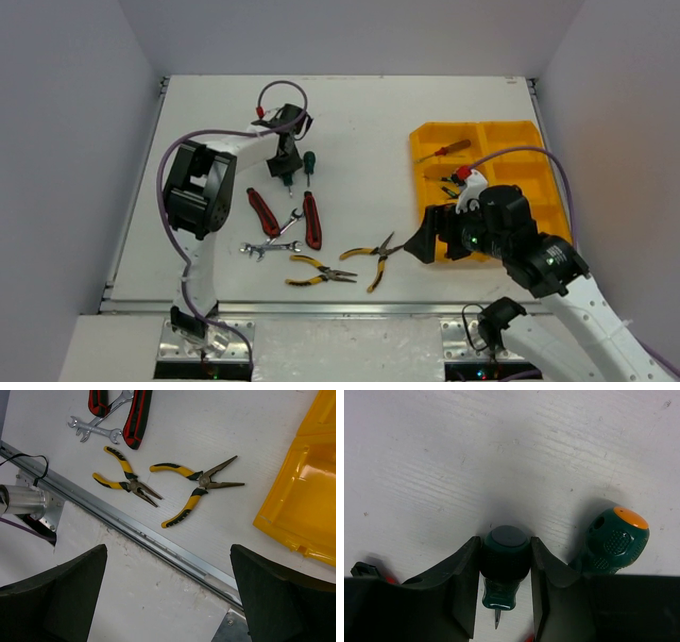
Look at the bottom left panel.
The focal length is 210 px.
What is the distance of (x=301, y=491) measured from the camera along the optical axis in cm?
26.5

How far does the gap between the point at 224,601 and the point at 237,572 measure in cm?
21.2

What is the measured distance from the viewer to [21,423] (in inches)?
21.39

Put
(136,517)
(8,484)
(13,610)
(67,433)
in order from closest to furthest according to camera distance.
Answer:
(13,610) → (136,517) → (67,433) → (8,484)

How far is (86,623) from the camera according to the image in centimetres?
11.2

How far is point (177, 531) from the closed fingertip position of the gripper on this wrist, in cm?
20.4

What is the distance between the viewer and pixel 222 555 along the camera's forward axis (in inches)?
12.58

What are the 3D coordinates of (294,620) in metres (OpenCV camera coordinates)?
(0.044, 0.037, 0.073)

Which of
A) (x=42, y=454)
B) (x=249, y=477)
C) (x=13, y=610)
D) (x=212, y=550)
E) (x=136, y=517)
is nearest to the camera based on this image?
(x=13, y=610)

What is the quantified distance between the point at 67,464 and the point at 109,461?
12.3 cm

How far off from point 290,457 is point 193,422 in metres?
0.16

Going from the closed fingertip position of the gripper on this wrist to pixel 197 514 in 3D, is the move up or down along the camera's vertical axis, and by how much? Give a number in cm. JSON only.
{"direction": "up", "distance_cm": 2.8}

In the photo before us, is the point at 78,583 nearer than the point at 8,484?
Yes

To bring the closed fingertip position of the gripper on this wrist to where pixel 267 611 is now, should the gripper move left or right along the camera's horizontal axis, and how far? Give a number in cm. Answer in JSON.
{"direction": "right", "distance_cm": 4.6}

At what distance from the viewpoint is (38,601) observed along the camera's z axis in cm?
7.2

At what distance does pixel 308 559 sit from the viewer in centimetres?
27.0

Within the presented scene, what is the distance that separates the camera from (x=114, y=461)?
408mm

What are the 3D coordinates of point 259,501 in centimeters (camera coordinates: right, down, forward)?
(12.7, -2.3, 29.4)

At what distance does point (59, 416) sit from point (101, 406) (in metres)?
0.15

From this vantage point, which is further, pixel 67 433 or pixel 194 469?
pixel 67 433

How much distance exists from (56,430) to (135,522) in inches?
12.20

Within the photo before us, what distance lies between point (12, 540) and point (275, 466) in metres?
0.68

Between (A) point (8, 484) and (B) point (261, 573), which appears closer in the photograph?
(B) point (261, 573)

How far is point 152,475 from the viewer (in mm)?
371

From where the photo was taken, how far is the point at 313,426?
0.23 meters

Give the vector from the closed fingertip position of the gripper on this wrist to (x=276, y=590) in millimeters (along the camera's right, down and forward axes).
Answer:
(46, 7, -63)

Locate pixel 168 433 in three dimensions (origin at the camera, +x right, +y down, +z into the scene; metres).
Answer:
(-0.004, -0.145, 0.354)
